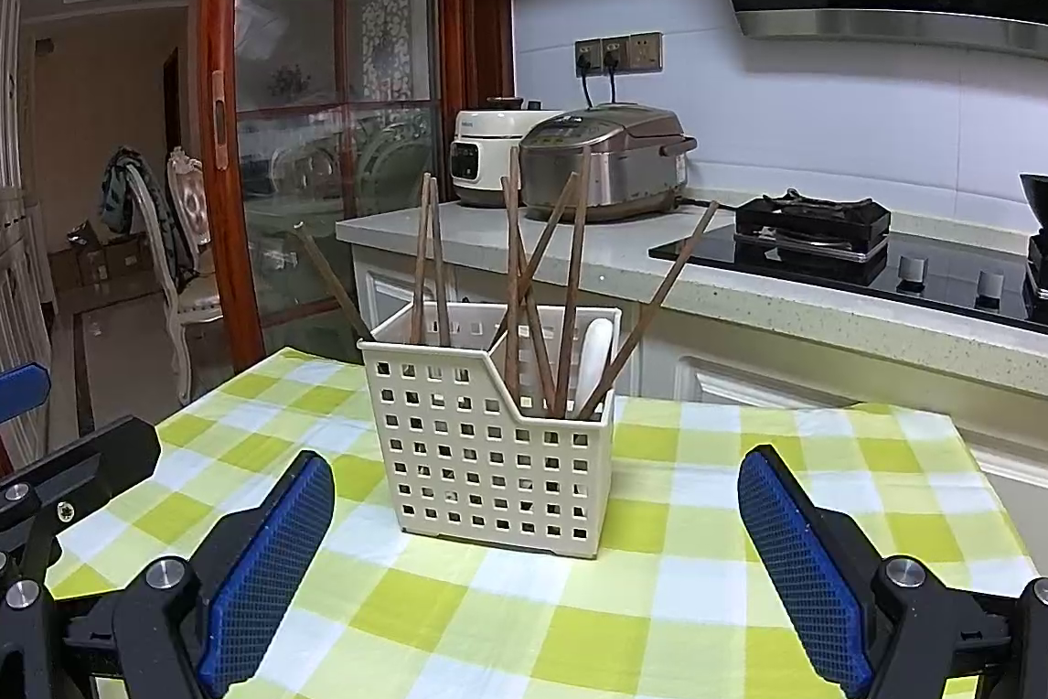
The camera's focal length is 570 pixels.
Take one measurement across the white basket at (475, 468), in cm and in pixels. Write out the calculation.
Actual span ≈ 16.3 cm
Opposite edges: (467, 539), (500, 304)
Span in the image = √((500 − 467)² + (539 − 304)²) = 237 px
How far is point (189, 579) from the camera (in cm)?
7.1
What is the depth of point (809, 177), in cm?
105.4
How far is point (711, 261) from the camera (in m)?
0.701
